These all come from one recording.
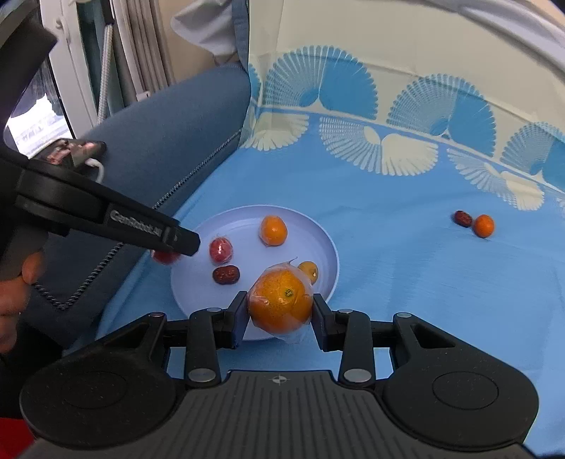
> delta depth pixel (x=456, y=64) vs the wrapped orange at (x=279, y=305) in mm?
By about 269 millimeters.
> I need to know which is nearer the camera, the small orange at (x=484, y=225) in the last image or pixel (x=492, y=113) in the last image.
The small orange at (x=484, y=225) in the last image, it seems.
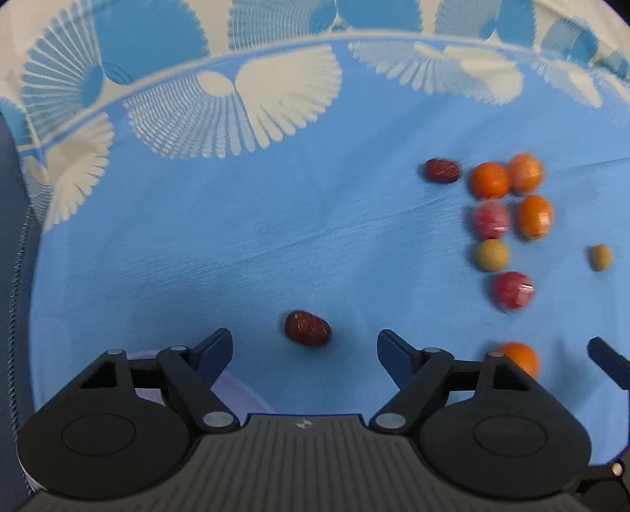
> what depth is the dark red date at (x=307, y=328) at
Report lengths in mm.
Roughly 192 millimeters from the viewpoint.
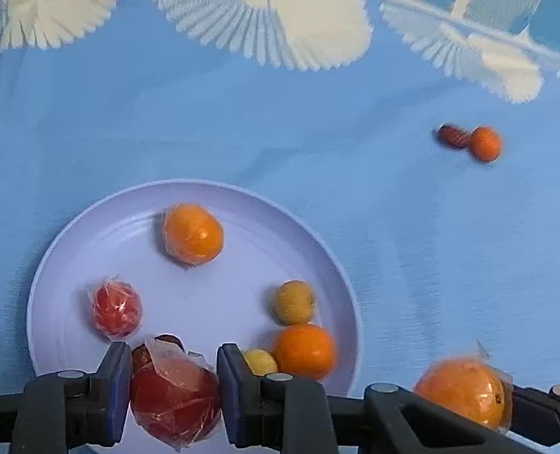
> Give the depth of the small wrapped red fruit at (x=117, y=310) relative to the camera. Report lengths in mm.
Around 254 millimeters.
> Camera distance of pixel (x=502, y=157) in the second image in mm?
238 millimeters or so.
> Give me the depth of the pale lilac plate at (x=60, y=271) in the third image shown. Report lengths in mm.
268 millimeters or so.
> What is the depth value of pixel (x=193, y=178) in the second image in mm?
Looks like 261 millimeters.
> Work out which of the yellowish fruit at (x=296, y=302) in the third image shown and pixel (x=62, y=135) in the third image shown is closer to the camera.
The yellowish fruit at (x=296, y=302) in the third image shown, I think.
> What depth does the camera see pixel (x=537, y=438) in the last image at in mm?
Close to 156 millimeters.
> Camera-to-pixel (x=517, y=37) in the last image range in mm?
687 millimeters from the camera.
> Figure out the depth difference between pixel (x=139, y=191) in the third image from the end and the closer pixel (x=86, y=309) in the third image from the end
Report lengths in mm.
Depth difference is 81 millimeters.
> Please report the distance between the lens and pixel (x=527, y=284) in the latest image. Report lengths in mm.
Around 401 millimeters.
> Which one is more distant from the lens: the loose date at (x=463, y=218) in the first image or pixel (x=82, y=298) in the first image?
The loose date at (x=463, y=218) in the first image is the farther one.
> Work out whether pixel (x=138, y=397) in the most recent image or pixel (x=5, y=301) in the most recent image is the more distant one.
It would be pixel (x=5, y=301) in the most recent image.
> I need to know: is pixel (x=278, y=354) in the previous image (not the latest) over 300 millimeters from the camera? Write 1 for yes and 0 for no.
0
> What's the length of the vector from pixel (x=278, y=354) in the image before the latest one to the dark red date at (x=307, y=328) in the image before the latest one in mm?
Estimated: 30 millimeters.
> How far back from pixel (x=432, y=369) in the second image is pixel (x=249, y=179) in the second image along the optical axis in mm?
Pixel (x=249, y=179) in the second image is farther by 171 millimeters.
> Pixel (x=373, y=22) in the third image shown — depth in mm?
Approximately 573 millimeters.
